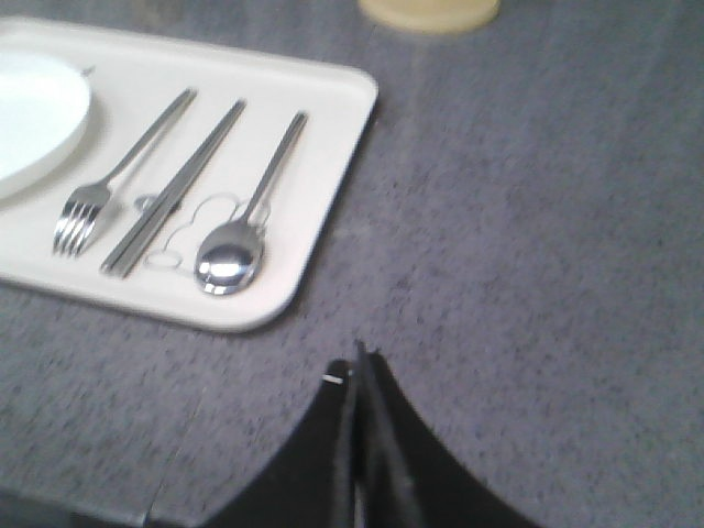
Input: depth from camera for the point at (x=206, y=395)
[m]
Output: Approximately 0.264m
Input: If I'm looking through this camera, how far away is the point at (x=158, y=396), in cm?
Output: Approximately 26.4cm
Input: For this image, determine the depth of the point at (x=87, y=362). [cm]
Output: Approximately 27.7cm
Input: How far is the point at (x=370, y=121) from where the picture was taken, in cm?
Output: Approximately 43.4cm
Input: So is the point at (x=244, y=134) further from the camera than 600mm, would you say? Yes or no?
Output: No
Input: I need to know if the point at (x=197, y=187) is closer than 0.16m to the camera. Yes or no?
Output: No
